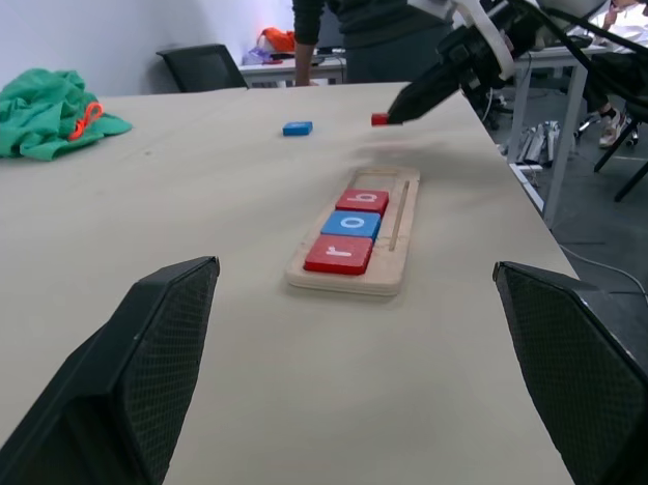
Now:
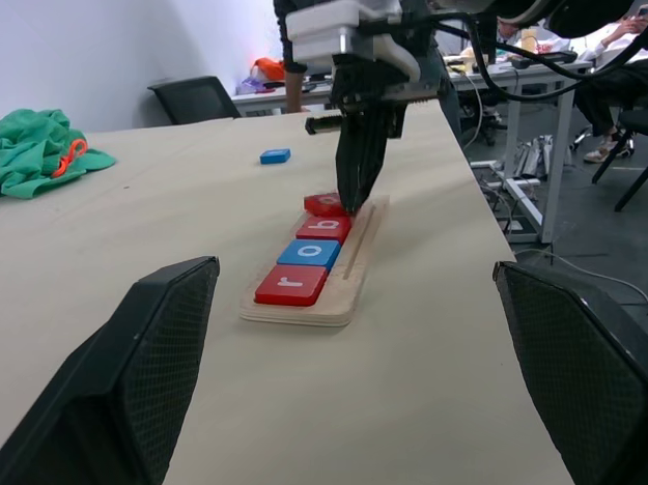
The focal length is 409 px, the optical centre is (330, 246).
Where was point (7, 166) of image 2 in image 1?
[25, 126]
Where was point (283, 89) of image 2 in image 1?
[292, 61]
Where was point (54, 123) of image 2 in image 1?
[70, 85]
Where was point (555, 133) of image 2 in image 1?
[562, 119]
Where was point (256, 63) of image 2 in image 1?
[263, 33]
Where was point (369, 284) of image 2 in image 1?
[412, 257]
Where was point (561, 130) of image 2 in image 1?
[569, 116]
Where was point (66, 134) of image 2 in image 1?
[81, 96]
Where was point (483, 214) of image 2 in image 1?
[516, 194]
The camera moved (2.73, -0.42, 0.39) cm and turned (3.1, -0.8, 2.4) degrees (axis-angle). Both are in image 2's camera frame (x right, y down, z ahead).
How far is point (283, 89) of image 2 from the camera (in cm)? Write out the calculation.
In image 1: (292, 61)
Lens distortion: small
Corrected for the turn = (292, 61) rotated by (-3.1, 0.8, -2.4) degrees = (291, 89)
Shift in x = 291 − 283 = 8 px, too small to triangulate
Depth ≈ 146.0 cm
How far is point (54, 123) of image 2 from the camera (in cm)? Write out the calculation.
In image 1: (70, 85)
Lens distortion: small
Corrected for the turn = (70, 85) rotated by (-3.1, 0.8, -2.4) degrees = (77, 122)
Shift in x = 77 − 54 = 23 px
Pixels from centre = 77 − 330 = -253 px
Depth = (focal length × move right − pixels from centre × move ahead) / shift = (409 × 2.73 − (-253) × 0.39) / 23 = (1116.57 − (-98.67)) / 23 = 1215.24 / 23 = 52.8 cm
